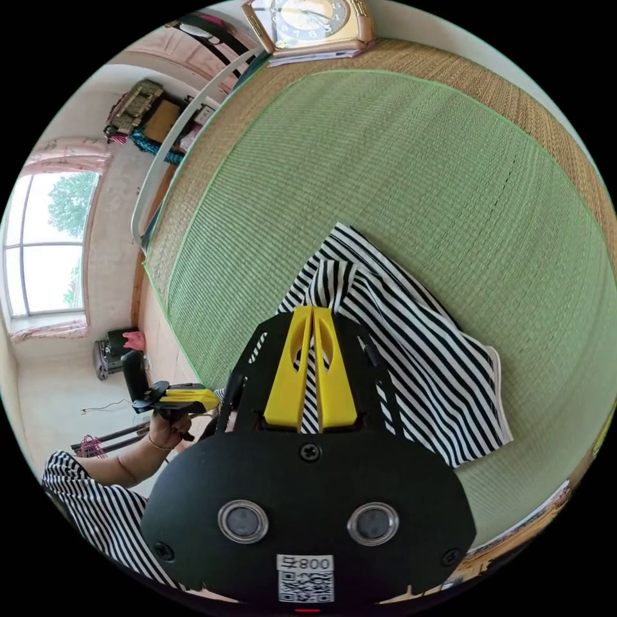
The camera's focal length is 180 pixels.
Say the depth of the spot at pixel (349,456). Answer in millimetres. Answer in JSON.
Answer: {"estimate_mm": 46}
